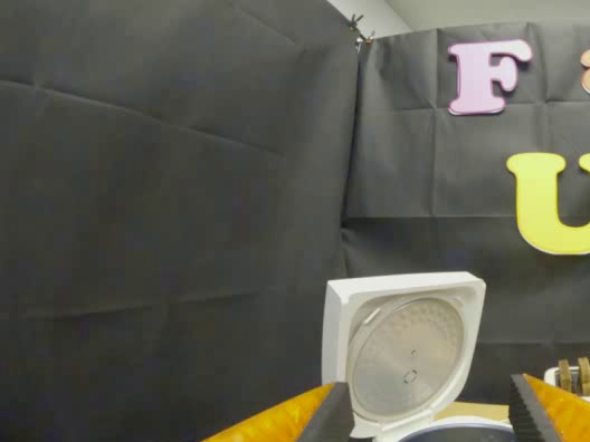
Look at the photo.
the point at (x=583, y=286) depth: 27.2 inches
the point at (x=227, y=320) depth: 33.0 inches
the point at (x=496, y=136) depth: 37.1 inches
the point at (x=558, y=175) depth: 31.3 inches
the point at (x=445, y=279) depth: 17.2 inches
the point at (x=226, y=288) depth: 33.6 inches
